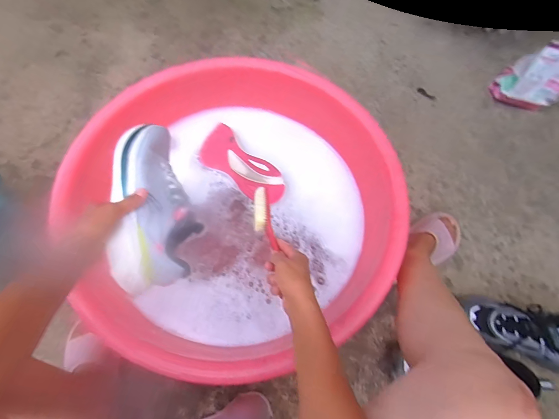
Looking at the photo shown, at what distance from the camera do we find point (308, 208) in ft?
2.54

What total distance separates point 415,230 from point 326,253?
22.0cm

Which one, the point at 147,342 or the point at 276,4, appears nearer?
the point at 147,342

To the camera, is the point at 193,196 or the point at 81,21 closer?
the point at 193,196

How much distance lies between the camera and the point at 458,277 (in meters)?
0.80

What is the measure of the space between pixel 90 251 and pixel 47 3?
1222mm

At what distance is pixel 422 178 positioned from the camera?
872 mm

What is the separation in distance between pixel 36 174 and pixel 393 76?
1102mm

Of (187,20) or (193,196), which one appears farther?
(187,20)

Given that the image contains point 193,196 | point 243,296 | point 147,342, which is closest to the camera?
point 147,342

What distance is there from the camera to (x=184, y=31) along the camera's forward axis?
107.6 centimetres

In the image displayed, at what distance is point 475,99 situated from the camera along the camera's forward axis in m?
1.03

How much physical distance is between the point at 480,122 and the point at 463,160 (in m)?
0.23

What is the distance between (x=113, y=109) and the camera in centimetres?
69.3

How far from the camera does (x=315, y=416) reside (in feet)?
1.05

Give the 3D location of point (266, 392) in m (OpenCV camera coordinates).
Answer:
(-0.029, 0.388, 0.676)

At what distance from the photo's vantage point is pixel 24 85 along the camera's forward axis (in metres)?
0.95

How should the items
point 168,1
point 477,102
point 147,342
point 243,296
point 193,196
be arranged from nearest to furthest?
point 147,342 → point 243,296 → point 193,196 → point 477,102 → point 168,1

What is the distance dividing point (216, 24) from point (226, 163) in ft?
1.99

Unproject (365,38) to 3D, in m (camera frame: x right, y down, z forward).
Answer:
(0.294, -0.582, 1.096)

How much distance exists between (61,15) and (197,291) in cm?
111.5

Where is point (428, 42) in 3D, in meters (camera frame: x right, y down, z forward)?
(0.489, -0.548, 1.062)

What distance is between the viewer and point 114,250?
424 millimetres
